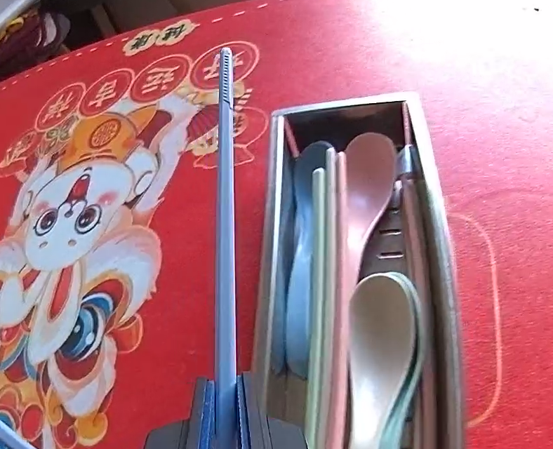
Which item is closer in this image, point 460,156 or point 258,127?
point 460,156

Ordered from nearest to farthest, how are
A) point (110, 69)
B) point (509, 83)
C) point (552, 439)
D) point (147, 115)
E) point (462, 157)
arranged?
1. point (552, 439)
2. point (462, 157)
3. point (509, 83)
4. point (147, 115)
5. point (110, 69)

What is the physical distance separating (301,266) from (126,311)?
0.127m

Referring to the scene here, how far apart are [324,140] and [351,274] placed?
10.5cm

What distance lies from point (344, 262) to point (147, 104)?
0.931ft

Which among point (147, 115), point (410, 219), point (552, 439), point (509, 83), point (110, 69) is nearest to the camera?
point (552, 439)

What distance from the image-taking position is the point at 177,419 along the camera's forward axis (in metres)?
0.228

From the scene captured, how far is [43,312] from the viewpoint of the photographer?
29.9 cm

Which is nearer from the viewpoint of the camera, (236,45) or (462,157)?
(462,157)

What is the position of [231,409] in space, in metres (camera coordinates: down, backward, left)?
(0.051, -0.113, 0.012)

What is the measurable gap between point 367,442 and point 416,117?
0.188 meters

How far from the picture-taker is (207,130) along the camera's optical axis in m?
0.363

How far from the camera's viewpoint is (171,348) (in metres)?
0.255

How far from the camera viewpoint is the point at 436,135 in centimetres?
29.7

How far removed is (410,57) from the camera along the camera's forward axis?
354 mm

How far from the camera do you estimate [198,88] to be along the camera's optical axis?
1.327 feet

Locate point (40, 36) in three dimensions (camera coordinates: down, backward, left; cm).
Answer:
(-42.2, -76.7, 48.1)

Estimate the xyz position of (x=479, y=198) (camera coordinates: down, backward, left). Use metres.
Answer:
(-0.021, -0.260, -0.132)

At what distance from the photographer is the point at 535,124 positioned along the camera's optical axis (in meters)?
0.283

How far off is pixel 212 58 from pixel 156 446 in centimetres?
41.4

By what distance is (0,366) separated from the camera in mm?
281

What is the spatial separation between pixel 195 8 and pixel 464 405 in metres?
1.299

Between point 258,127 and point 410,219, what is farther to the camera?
point 258,127
